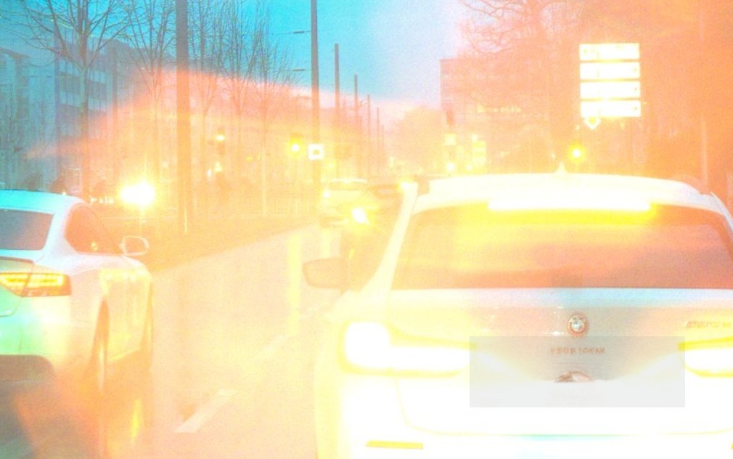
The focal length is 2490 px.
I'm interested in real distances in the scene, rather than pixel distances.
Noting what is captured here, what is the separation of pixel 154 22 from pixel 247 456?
3442 centimetres

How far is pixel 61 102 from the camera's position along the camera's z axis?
14.9 metres

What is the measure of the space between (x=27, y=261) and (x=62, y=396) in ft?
2.71

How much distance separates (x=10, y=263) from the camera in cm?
1489

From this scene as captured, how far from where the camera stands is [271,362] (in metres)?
8.29

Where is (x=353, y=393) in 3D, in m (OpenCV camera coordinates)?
(-0.04, 0.54, 8.31)

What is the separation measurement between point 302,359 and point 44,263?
7.10 m

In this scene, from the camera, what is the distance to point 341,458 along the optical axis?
27.3 ft

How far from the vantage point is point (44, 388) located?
15.0m

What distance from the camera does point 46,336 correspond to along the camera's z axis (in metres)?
14.8

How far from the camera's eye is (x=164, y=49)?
51.9 metres

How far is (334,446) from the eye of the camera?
8474 mm

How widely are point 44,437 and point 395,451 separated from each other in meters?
6.98

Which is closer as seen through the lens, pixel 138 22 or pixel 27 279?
pixel 27 279

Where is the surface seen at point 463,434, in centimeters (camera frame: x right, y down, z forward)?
(32, 67, 816)

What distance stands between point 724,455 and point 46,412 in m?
7.41

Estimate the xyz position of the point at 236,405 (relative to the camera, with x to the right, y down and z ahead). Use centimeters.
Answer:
(-43, 58, 823)

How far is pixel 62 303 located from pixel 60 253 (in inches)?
15.6

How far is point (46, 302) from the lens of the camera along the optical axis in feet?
48.9
